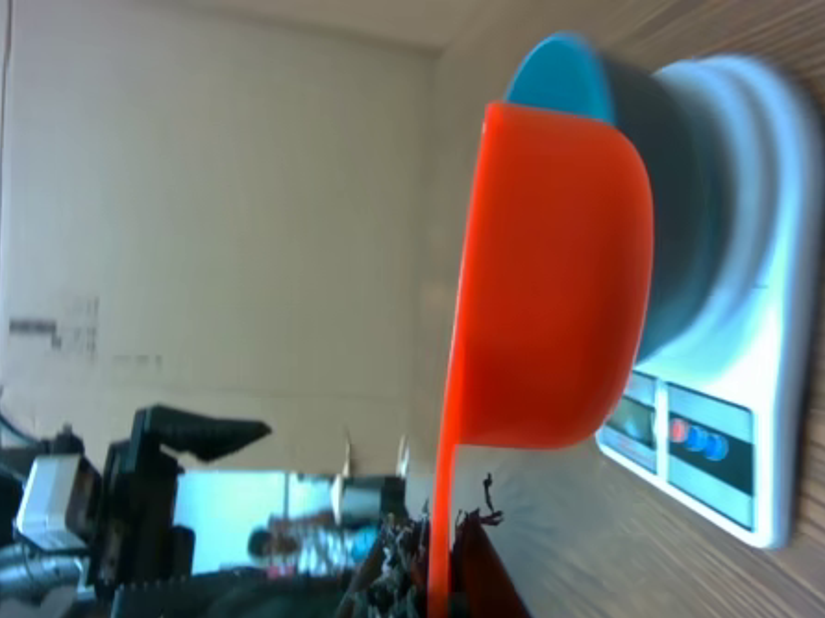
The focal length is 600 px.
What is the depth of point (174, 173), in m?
0.943
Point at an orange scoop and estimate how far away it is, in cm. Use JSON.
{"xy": [555, 274], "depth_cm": 9.3}
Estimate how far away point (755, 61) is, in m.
0.262
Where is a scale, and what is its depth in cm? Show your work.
Location: (700, 432)
Edges: (690, 507), (743, 57)
Span in pixels = sqrt((743 - 690)^2 + (507 - 57)^2) = 453 px
Actual span: about 21.2 cm
Depth = focal length * actual span / span in pixels = 600 * 21.2 / 453 = 28.1 cm
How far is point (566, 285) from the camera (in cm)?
9.3
